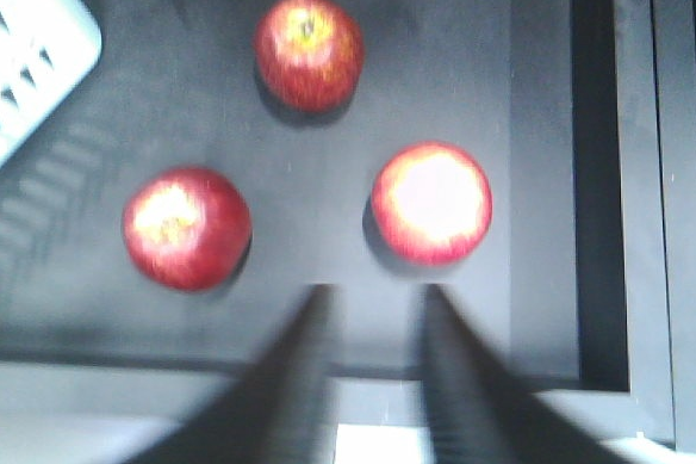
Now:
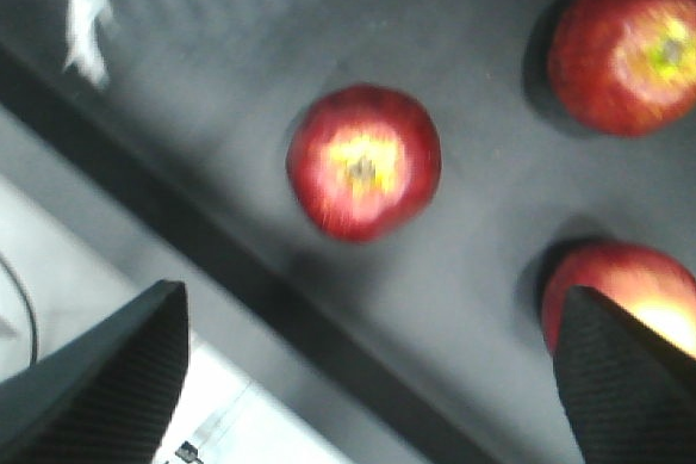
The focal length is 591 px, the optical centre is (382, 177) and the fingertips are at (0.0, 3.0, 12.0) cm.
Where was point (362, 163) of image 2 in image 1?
[167, 218]
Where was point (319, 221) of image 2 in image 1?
[167, 276]
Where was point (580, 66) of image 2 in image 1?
[273, 73]
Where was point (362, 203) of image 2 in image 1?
[182, 240]
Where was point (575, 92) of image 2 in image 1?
[285, 91]
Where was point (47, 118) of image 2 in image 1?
out of view
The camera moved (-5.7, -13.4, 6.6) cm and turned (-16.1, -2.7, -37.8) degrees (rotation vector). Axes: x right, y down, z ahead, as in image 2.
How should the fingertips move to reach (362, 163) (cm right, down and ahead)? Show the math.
Match in image 1: (167, 218)
Lens distortion: small
Corrected for the turn = (167, 218) rotated by (16.1, 2.7, 37.8) degrees = (261, -76)
Parallax in y = -76 - 163 = -239 px
Pixels from centre = -76 - 177 = -253 px
Depth = (focal length * move down - pixels from centre * move ahead) / parallax = (591 * (-13.4) - (-253) * 6.6) / (-239) = (-7919.4 - (-1669.8)) / (-239) = -6249.6 / (-239) = 26.1 cm
Right of the camera = (x - centre x) * depth / focal length = (362 - 382) * 26.1 / 591 = -0.9 cm
Down from the camera = (y - centre y) * depth / focal length = (163 - 177) * 26.1 / 591 = -0.6 cm
From the fingertips = (right, down, depth) - fingertips = (-0.9, -0.6, 26.1) - (0.0, 3.0, 12.0) = (-0.9, -3.6, 14.1) cm
Is that point where the fingertips would close? no
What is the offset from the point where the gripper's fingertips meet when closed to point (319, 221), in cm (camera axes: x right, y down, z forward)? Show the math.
Match in image 1: (167, 276)
Lens distortion: small
Corrected for the turn = (167, 276) rotated by (16.1, 2.7, 37.8) degrees = (229, -25)
Parallax in y = -25 - 221 = -246 px
Pixels from centre = -25 - 177 = -202 px
Depth = (focal length * move down - pixels from centre * move ahead) / parallax = (591 * (-13.4) - (-202) * 6.6) / (-246) = (-7919.4 - (-1333.2)) / (-246) = -6586.2 / (-246) = 26.8 cm
Right of the camera = (x - centre x) * depth / focal length = (319 - 382) * 26.8 / 591 = -2.9 cm
Down from the camera = (y - centre y) * depth / focal length = (221 - 177) * 26.8 / 591 = 2.0 cm
From the fingertips = (right, down, depth) - fingertips = (-2.9, 2.0, 26.8) - (0.0, 3.0, 12.0) = (-2.9, -1.0, 14.8) cm
Is that point where the fingertips would close? no
